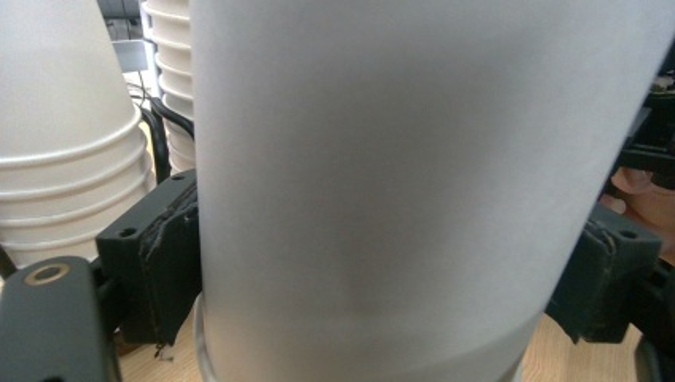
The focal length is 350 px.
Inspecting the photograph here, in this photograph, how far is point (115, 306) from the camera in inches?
2.58

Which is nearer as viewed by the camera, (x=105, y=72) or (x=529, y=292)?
(x=529, y=292)

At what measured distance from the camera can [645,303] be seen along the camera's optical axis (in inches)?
2.63

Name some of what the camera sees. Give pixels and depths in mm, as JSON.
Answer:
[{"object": "cup", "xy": [398, 183], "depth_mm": 47}]

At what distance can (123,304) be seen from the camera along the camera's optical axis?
0.221ft

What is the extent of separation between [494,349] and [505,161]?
0.133 feet

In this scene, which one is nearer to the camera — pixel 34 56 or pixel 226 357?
pixel 226 357

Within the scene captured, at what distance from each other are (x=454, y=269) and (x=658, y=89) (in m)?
0.212

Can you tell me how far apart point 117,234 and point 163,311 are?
0.018 m

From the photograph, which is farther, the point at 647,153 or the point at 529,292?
the point at 647,153

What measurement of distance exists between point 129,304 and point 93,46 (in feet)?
0.464

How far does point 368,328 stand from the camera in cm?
5.8

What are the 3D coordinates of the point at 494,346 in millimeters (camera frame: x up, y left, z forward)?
(-30, -30, 66)

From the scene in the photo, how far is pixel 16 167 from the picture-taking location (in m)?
0.142

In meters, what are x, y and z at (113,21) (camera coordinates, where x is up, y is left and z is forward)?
(1.444, 1.900, 2.912)

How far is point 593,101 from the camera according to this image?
4.7cm

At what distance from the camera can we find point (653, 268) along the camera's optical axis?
0.227ft

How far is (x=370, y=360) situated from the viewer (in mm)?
61
